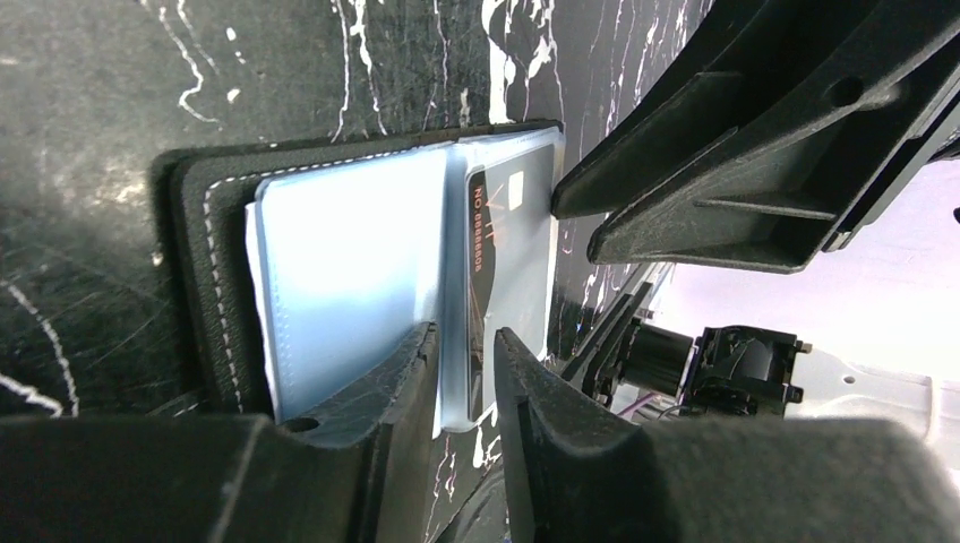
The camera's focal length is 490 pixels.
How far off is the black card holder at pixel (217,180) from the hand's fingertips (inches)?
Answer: 3 in.
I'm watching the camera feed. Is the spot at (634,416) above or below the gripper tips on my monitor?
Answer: Below.
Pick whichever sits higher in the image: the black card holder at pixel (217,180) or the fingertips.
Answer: The black card holder at pixel (217,180).
